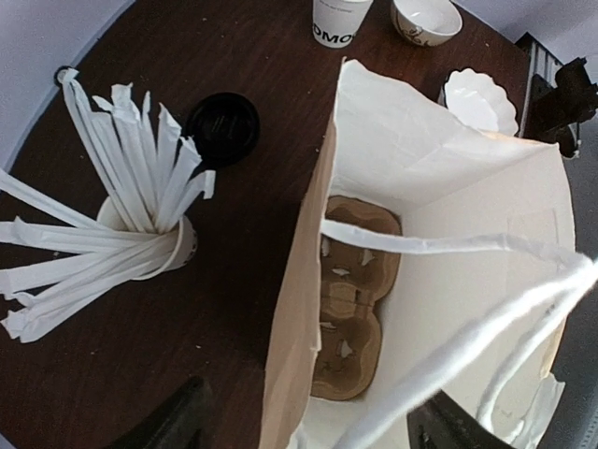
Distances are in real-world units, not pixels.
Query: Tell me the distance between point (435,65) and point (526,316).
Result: 44.1 cm
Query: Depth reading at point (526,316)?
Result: 13.6 cm
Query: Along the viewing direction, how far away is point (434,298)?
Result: 24.6 cm
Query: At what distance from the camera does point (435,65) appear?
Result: 43.0 cm
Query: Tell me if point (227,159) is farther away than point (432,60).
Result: no
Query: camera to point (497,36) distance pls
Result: 46.6 cm
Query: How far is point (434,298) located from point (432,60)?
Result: 39.6 cm
